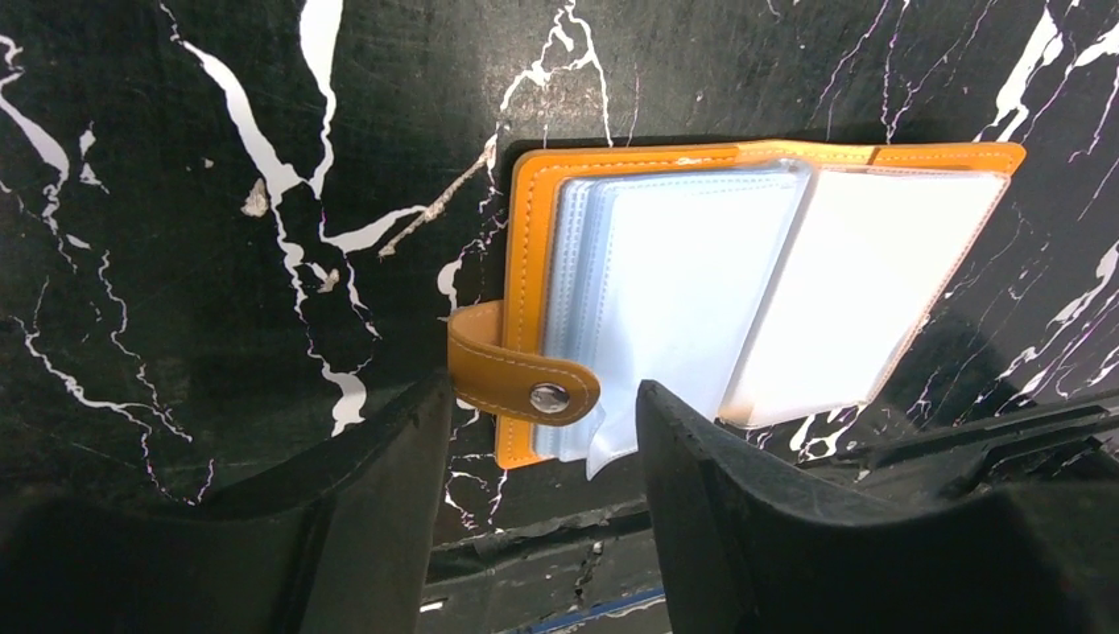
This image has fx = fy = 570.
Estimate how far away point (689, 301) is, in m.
0.154
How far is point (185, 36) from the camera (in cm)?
9.3
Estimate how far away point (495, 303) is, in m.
0.148
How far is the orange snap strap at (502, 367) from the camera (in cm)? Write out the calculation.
Physical size ≈ 3.9 cm
Edge pixels: (448, 325), (574, 422)
Apparent size = √((574 - 448)² + (422 - 325)²) = 159 px
Depth = focal length · physical size / apparent size = 570 · 3.9 / 159 = 14.0 cm
